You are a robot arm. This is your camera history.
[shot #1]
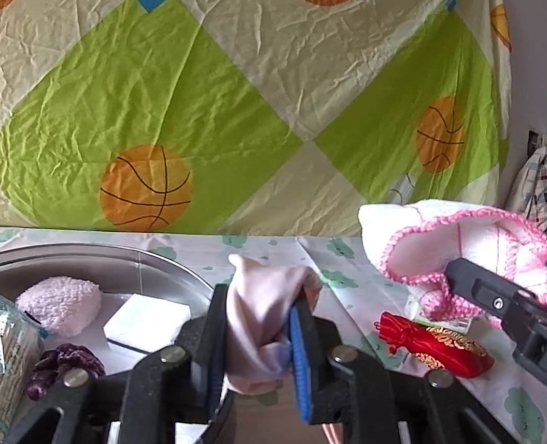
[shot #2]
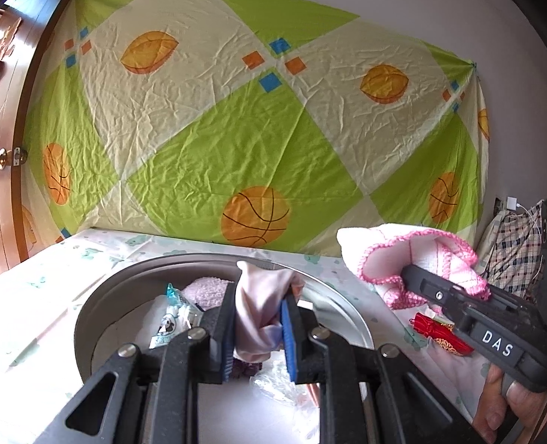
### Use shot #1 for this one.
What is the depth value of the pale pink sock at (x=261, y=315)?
4.0 in

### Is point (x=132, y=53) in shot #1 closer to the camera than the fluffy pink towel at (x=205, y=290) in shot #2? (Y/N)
N

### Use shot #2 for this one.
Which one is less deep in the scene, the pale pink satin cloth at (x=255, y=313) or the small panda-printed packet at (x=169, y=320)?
the pale pink satin cloth

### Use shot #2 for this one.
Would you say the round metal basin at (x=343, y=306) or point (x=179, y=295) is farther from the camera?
the round metal basin at (x=343, y=306)

